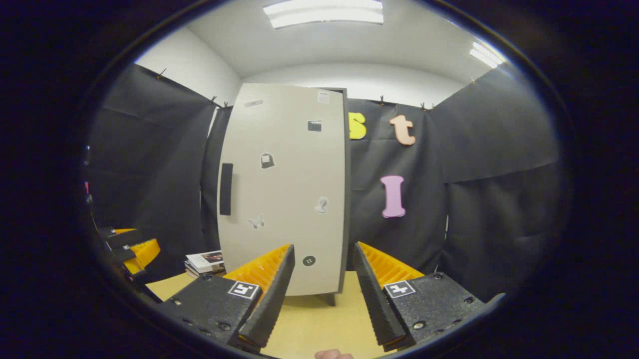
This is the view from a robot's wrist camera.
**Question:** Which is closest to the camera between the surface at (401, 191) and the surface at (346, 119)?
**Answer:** Pretty sure it's the surface at (346, 119).

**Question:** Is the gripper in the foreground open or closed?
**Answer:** The gripper is open.

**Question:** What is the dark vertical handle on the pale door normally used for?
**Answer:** Pulling the door open or closed

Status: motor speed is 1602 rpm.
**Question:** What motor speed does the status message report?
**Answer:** 1602 rpm

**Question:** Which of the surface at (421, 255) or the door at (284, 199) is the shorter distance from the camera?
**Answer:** The door at (284, 199) is in front.

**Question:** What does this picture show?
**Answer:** An open gripper with black and orange fingers faces a pale door with stickers on it, with black curtains and colourful letters on the right.

